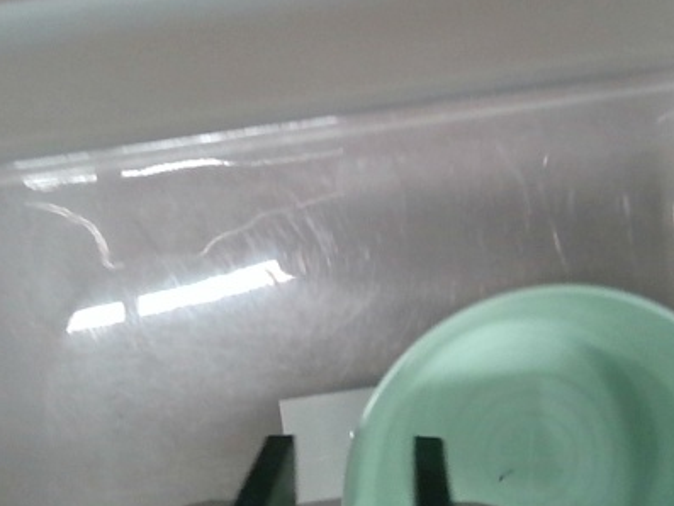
1. How far from the camera would you say the white label at [321, 418] is?
Options: 0.135m | 0.374m | 0.225m
0.225m
2. Give me the range from the camera to the point at [189, 221].
Options: 0.108m | 0.229m
0.229m
3. Work out how far the point at [24, 31] is from the camera's viewpoint.
Options: 0.139m | 0.242m
0.139m
4. the point at [320, 56] further from lens than the point at [89, 428]
Options: Yes | No
No
5. Could you estimate how far the point at [133, 231] is from the camera?
Options: 0.082m | 0.230m | 0.138m
0.230m
6. Along the viewing direction, how far away is the point at [498, 106]?
Options: 0.220m | 0.382m | 0.127m
0.220m
